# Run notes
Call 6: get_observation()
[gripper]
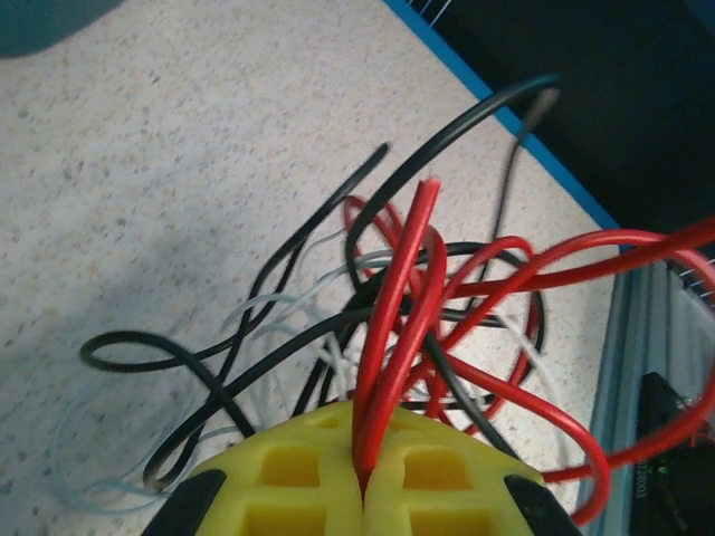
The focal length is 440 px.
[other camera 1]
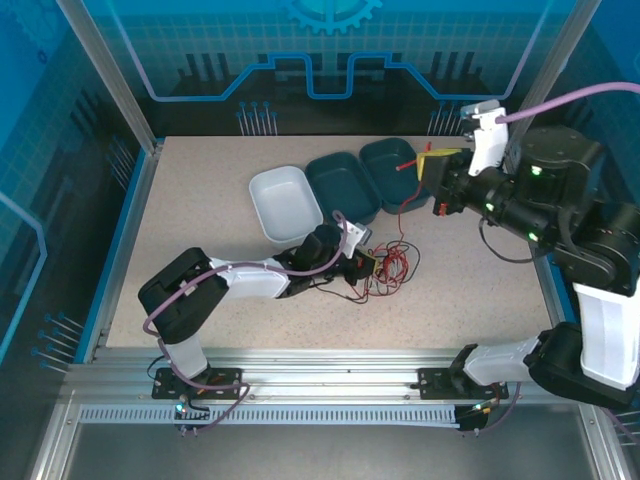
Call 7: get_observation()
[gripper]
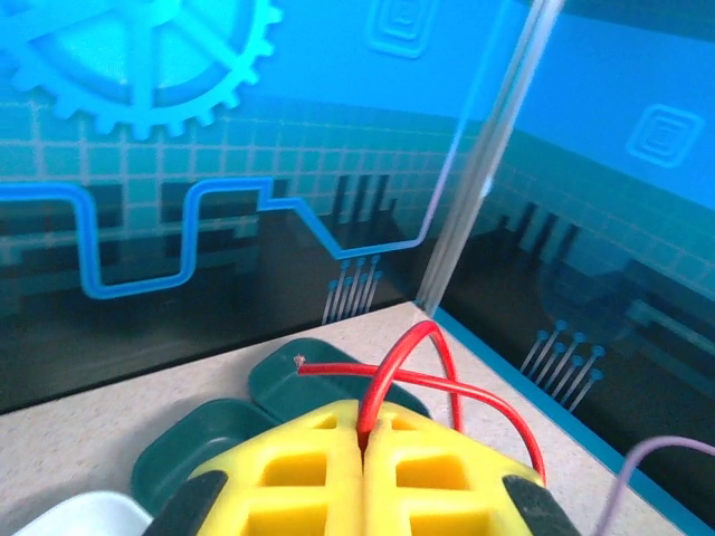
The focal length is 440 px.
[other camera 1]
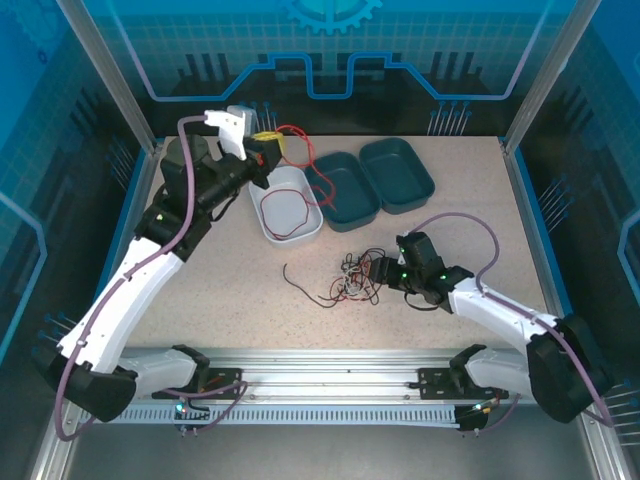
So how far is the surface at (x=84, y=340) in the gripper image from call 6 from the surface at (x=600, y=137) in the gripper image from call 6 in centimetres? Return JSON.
{"value_cm": 53.0}

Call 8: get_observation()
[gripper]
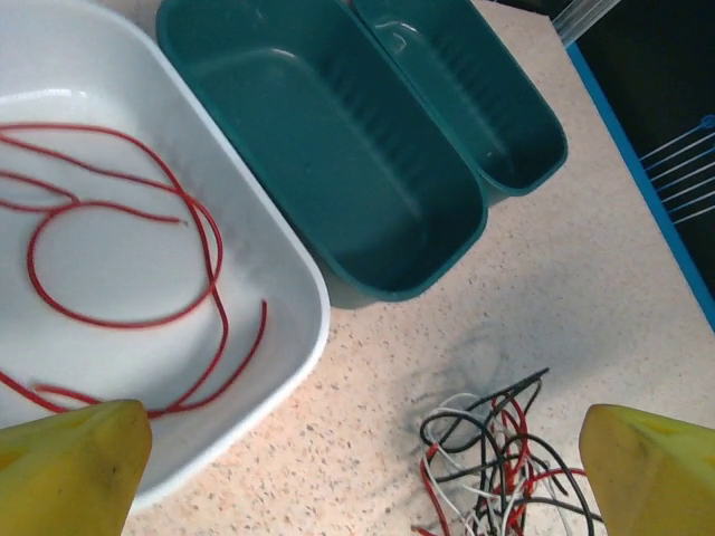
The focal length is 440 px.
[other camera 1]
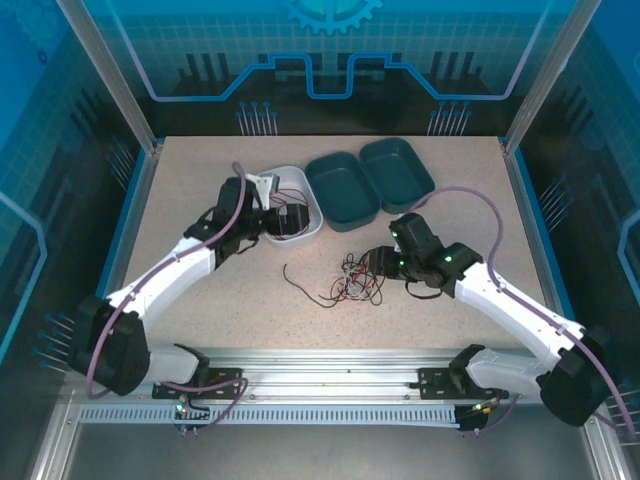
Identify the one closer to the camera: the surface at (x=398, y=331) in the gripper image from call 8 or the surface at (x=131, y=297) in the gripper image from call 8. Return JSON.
{"value": "surface at (x=131, y=297) in the gripper image from call 8"}

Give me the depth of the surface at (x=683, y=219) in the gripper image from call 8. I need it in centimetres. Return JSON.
{"value_cm": 63.6}

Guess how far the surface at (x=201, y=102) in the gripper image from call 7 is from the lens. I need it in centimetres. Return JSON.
{"value_cm": 48.6}

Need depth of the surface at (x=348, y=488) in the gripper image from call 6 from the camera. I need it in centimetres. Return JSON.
{"value_cm": 5.9}

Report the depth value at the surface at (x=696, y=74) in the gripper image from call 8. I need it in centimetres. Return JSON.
{"value_cm": 59.8}

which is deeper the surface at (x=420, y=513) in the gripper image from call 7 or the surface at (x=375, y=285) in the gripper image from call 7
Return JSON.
{"value": "surface at (x=375, y=285) in the gripper image from call 7"}

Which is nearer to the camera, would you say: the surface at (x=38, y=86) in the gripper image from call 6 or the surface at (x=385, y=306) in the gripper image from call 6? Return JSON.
{"value": "surface at (x=385, y=306) in the gripper image from call 6"}

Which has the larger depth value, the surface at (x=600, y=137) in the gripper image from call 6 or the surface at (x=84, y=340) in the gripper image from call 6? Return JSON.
{"value": "surface at (x=600, y=137) in the gripper image from call 6"}

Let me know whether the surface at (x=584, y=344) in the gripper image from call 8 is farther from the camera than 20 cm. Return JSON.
{"value": true}

